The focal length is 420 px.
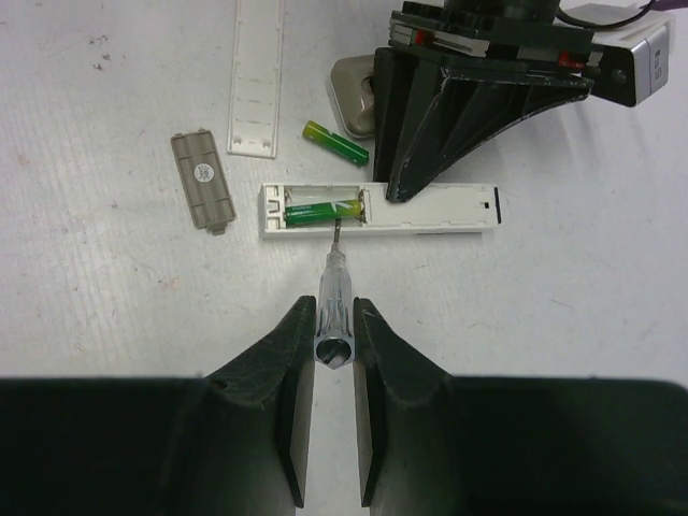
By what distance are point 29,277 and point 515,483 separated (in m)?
0.257

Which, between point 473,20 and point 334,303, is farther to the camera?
point 473,20

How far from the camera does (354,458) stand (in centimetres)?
24.9

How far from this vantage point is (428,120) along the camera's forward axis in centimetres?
21.4

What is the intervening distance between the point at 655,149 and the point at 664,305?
0.126 meters

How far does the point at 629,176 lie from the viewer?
32.9 centimetres

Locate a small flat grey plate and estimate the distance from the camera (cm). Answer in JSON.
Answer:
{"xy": [203, 180], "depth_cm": 24.5}

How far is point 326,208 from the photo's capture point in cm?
23.6

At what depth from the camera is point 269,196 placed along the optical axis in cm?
23.8

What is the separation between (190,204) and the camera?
0.791 feet

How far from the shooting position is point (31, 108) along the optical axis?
0.748 ft

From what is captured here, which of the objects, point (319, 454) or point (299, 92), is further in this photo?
point (299, 92)

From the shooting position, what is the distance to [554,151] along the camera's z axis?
314 mm

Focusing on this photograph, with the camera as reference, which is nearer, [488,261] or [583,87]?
[583,87]

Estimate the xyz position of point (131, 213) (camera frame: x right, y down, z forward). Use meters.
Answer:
(-0.117, -0.024, 0.234)

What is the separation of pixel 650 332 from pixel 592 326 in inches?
2.11

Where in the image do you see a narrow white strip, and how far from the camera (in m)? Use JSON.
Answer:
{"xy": [255, 82], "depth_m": 0.261}

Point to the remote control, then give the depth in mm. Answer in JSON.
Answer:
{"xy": [430, 206], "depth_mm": 256}

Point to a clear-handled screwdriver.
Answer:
(334, 283)

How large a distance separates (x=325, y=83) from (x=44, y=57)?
16.0 centimetres

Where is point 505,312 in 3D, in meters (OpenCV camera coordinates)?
(0.111, 0.038, 0.287)
